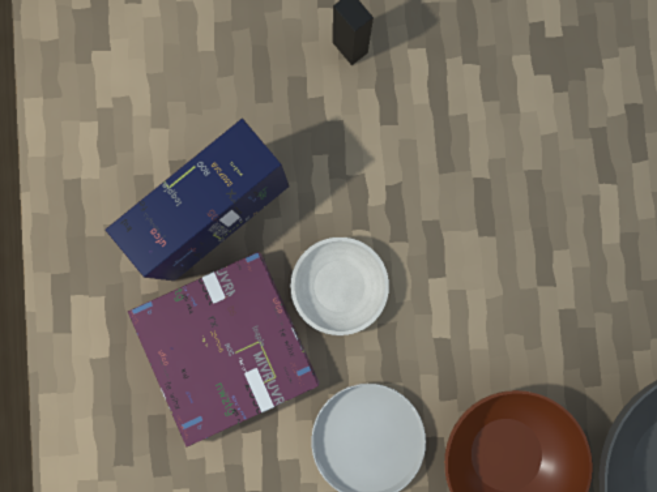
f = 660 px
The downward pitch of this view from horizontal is 85 degrees.
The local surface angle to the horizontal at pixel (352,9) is 0 degrees.
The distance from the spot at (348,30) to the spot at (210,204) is 21.9 centimeters.
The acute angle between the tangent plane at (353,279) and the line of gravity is 90 degrees.
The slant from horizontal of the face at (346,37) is 90 degrees.
